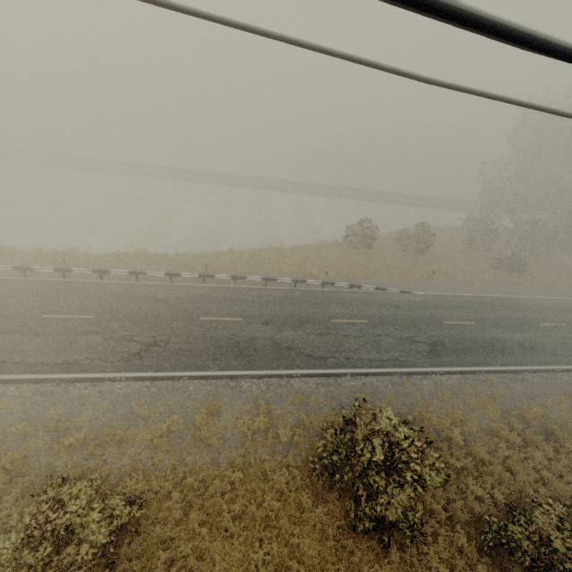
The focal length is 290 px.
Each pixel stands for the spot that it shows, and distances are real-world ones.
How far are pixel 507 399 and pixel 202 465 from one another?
1392 centimetres

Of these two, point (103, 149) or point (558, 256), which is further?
point (103, 149)

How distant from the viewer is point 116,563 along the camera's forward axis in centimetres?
740

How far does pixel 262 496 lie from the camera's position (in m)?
9.09

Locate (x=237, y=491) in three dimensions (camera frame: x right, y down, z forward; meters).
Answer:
(-1.56, 6.55, 9.13)

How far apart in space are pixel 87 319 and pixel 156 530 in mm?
10382

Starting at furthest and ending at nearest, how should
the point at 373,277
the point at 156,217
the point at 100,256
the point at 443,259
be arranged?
the point at 156,217
the point at 443,259
the point at 373,277
the point at 100,256

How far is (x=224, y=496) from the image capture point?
28.6ft

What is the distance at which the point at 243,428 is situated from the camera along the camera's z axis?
10602mm

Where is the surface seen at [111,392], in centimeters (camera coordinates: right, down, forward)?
(-688, 421, 1127)

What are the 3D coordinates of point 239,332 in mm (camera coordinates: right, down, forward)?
(-2424, 2424, 14773)

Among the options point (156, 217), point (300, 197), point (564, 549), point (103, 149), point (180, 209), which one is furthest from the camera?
point (103, 149)

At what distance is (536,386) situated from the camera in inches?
576

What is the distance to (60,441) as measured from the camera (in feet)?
30.7

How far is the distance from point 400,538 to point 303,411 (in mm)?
4799

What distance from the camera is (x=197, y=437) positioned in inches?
399

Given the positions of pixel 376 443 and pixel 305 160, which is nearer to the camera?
pixel 376 443

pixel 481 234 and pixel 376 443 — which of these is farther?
pixel 481 234

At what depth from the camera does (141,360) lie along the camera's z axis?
1255 centimetres

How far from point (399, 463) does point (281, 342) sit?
811 cm

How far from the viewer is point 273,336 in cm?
1488
